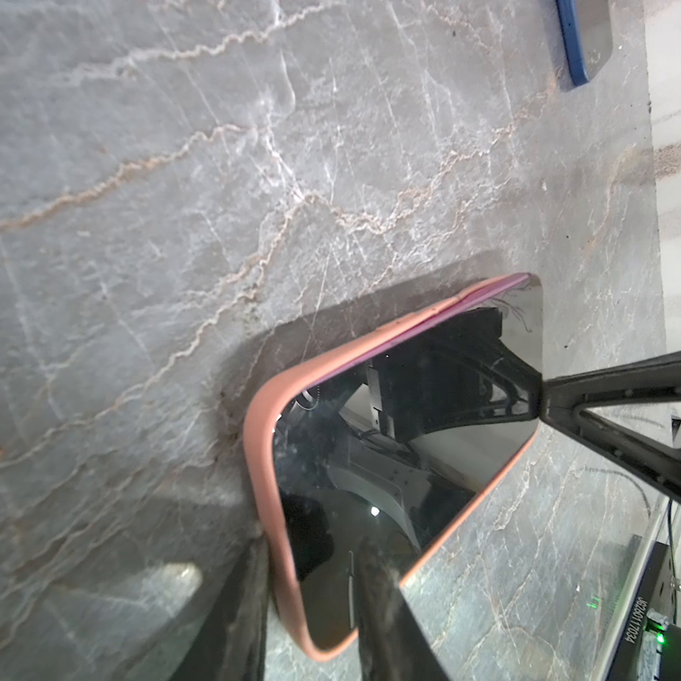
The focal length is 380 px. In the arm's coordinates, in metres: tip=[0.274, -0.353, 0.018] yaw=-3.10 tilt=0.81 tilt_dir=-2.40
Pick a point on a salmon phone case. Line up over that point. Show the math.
Salmon phone case: at (337, 360)
Spot straight below the gripper: (296, 551)
Error right in the image ~ 0.013 m
Error up in the image ~ 0.046 m
Image right, in the arm's axes = (cos(yaw), sin(yaw)) = (cos(-3.10), sin(-3.10)) = (-0.999, -0.042)
Image up, in the arm's axes = (-sin(yaw), cos(yaw)) = (0.042, -0.999)
Move = error right * image right + error up * image up = 0.013 * (-0.999, -0.042) + 0.046 * (0.042, -0.999) = (-0.011, -0.046) m
Target = tip + move = (0.274, -0.353) + (-0.011, -0.046) = (0.263, -0.399) m
Length of the move = sqrt((-0.011)**2 + (-0.046)**2) = 0.047 m
Lined up before the move (within 0.02 m)? 0.047 >= 0.02, so no
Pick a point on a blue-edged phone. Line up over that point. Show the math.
Blue-edged phone: at (591, 24)
Spot straight below the gripper: (296, 551)
Error right in the image ~ 0.226 m
Error up in the image ~ 0.235 m
Image right, in the arm's axes = (cos(yaw), sin(yaw)) = (cos(-3.10), sin(-3.10)) = (-0.999, -0.042)
Image up, in the arm's axes = (-sin(yaw), cos(yaw)) = (0.042, -0.999)
Move = error right * image right + error up * image up = 0.226 * (-0.999, -0.042) + 0.235 * (0.042, -0.999) = (-0.216, -0.244) m
Target = tip + move = (0.274, -0.353) + (-0.216, -0.244) = (0.058, -0.597) m
Length of the move = sqrt((-0.216)**2 + (-0.244)**2) = 0.326 m
Lined up before the move (within 0.02 m)? 0.326 >= 0.02, so no
